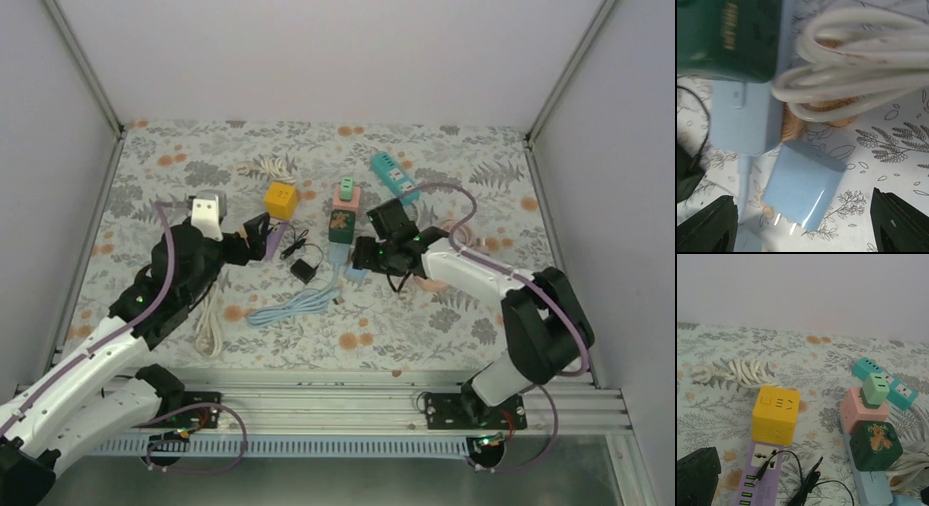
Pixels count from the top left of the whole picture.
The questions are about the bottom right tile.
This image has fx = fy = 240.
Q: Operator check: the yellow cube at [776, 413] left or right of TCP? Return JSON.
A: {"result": "left"}
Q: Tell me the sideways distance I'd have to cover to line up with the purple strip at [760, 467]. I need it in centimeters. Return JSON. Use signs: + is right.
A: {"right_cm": -9.0}
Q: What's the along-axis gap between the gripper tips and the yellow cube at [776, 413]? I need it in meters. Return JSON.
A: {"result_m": 0.194}
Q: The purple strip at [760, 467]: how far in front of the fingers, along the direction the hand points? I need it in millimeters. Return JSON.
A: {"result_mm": 163}
